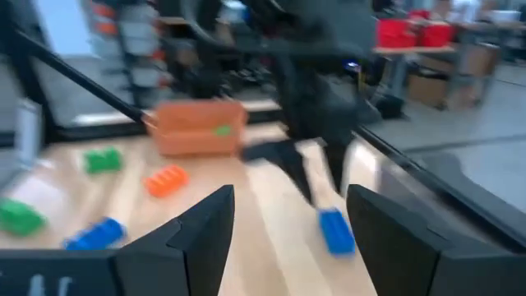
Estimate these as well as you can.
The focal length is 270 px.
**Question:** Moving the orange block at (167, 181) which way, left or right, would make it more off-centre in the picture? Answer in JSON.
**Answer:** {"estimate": "left"}

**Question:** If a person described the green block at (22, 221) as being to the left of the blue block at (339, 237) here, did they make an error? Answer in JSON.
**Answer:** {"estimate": "no"}

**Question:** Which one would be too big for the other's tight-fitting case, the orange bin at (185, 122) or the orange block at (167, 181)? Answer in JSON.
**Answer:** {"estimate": "the orange bin"}

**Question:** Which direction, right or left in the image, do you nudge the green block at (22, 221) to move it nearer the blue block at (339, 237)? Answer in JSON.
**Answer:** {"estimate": "right"}

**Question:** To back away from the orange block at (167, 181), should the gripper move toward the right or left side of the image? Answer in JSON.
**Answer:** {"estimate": "right"}

